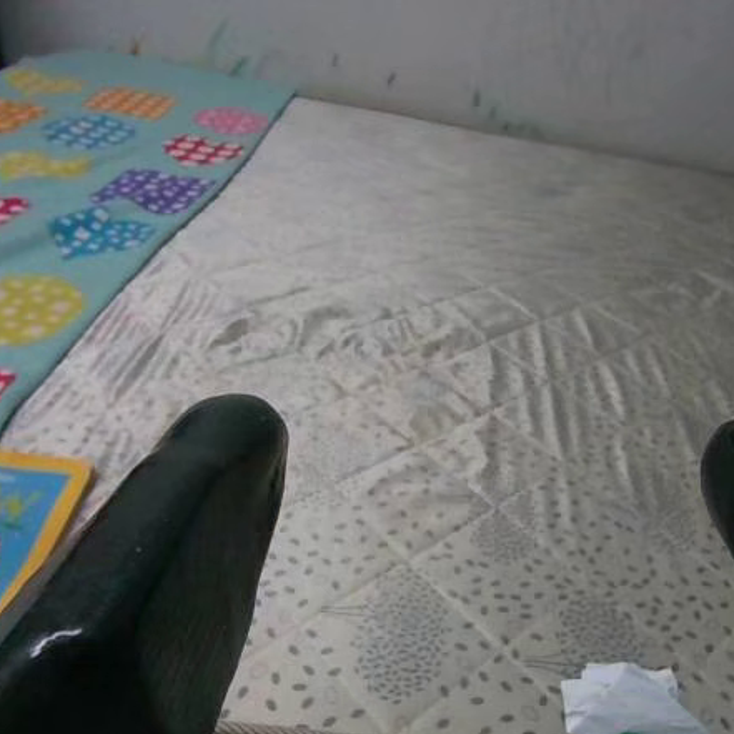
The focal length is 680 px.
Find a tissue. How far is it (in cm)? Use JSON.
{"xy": [636, 711], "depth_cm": 43.4}
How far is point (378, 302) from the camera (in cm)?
85.8
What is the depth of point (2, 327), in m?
0.685
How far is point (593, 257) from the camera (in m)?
1.089
